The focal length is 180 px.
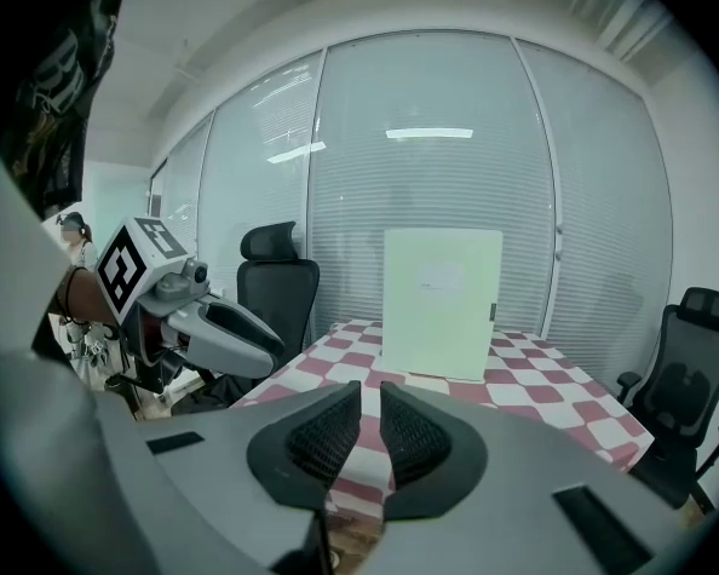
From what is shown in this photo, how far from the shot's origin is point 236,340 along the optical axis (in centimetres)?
13.2

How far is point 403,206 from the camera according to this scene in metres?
0.701

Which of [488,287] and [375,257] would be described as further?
[375,257]

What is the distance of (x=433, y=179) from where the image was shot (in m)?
0.645

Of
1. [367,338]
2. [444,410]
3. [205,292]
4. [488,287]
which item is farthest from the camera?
[367,338]

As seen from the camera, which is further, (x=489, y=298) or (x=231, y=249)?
(x=231, y=249)

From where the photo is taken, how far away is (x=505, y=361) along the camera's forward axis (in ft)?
1.335

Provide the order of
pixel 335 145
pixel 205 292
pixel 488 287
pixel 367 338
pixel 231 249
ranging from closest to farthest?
pixel 205 292 < pixel 488 287 < pixel 367 338 < pixel 335 145 < pixel 231 249

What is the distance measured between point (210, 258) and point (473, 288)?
1571mm

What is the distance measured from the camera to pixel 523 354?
0.426m

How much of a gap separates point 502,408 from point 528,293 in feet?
1.911

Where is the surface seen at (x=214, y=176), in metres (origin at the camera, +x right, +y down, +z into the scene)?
(-1.069, -0.817, 1.037)

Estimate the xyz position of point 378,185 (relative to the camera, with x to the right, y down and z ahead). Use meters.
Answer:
(0.076, -0.434, 0.720)

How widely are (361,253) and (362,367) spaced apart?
49.9 cm

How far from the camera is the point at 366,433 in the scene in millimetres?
238

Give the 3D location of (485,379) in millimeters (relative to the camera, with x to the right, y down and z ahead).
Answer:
(294, 216, 345)

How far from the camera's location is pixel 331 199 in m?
0.797

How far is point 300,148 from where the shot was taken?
31.25 inches

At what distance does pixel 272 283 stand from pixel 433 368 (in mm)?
731

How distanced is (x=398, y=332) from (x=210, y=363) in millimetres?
357

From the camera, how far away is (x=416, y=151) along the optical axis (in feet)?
2.115

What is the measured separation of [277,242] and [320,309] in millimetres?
372

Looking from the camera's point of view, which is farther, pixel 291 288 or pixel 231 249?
pixel 231 249
